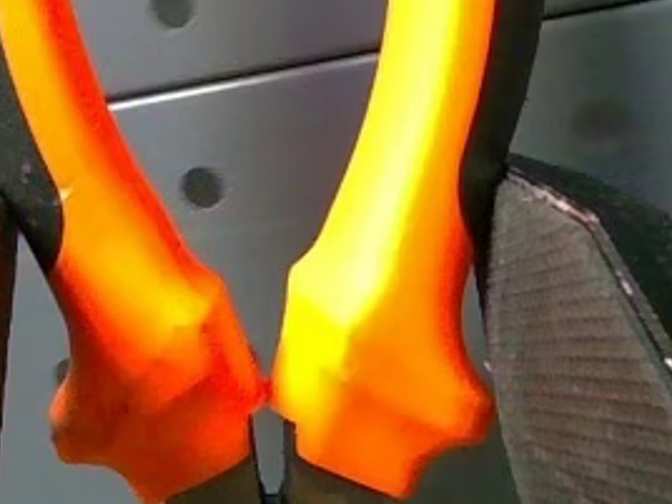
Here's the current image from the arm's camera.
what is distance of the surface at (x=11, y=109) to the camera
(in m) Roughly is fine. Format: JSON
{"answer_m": 0.08}
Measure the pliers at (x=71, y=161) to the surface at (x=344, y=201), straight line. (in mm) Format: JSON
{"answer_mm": 24}
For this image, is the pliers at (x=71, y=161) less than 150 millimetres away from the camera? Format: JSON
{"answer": true}
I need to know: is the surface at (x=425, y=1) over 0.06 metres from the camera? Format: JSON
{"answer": true}
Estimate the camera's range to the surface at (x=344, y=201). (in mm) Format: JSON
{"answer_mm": 88}
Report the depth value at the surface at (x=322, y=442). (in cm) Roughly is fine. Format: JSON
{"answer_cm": 9}
